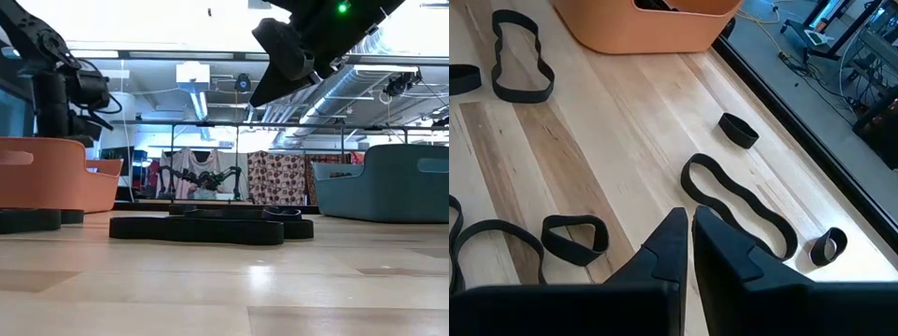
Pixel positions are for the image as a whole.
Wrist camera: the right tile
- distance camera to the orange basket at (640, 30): 38.4 centimetres
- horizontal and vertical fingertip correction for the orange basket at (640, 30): left 4.1 centimetres / up 8.5 centimetres
